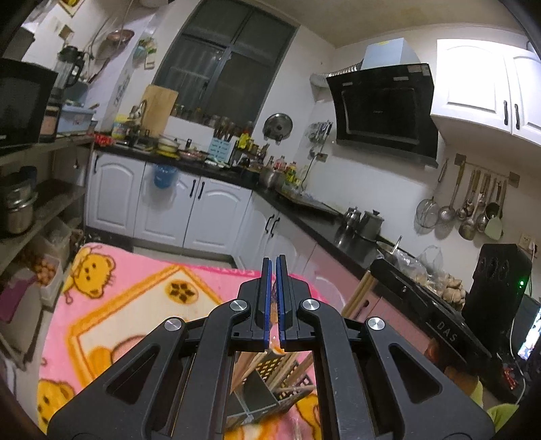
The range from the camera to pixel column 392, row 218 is one hundred thirteen centimetres.
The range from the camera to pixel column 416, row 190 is one hundred one centimetres.
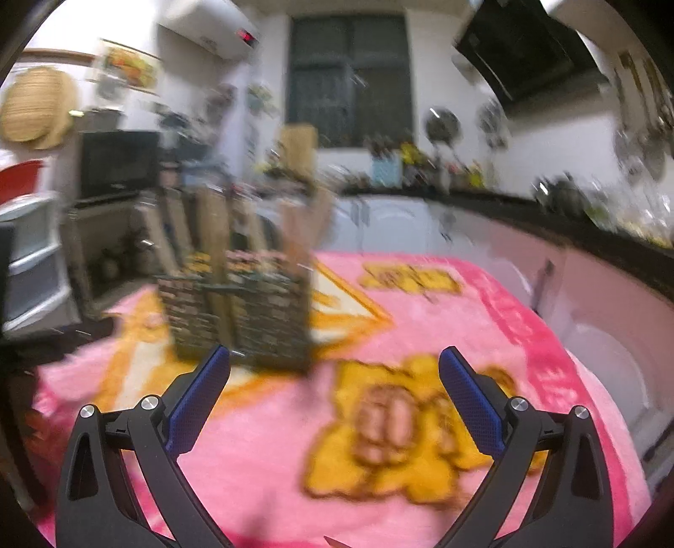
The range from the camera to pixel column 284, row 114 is one hundred ninety-one centimetres.
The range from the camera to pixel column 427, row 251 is one hundred fifty centimetres.
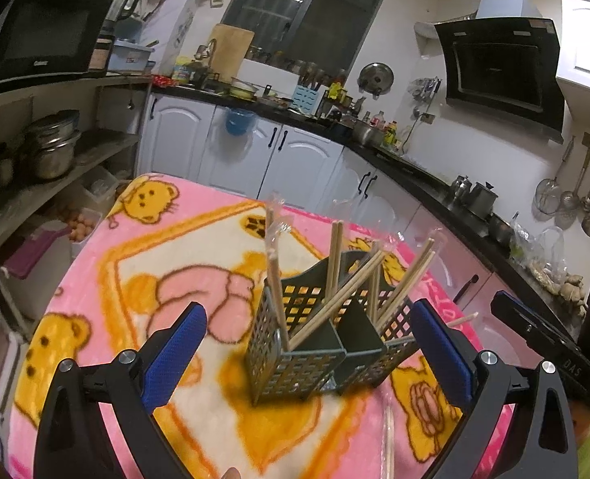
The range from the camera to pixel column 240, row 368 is twenty-six centimetres.
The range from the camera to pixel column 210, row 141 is one hundred thirty-five centimetres.
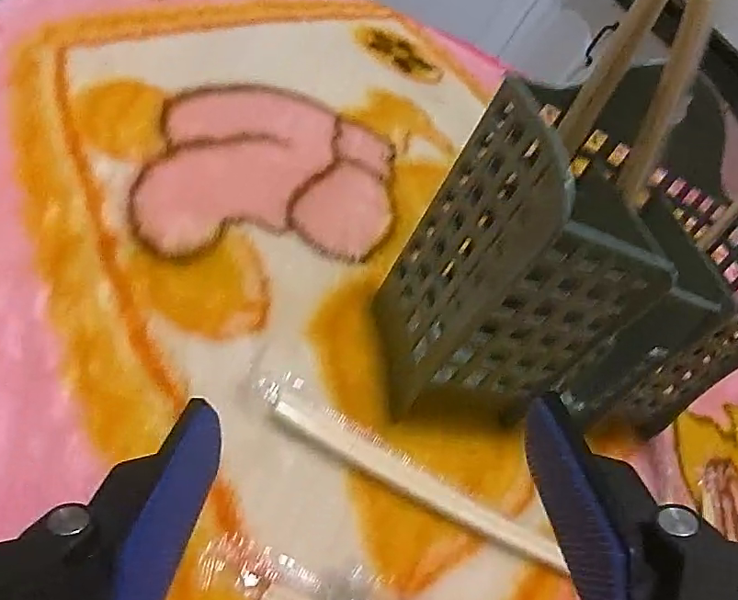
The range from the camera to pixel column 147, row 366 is nineteen centimetres.
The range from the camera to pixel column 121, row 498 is eight centimetres.
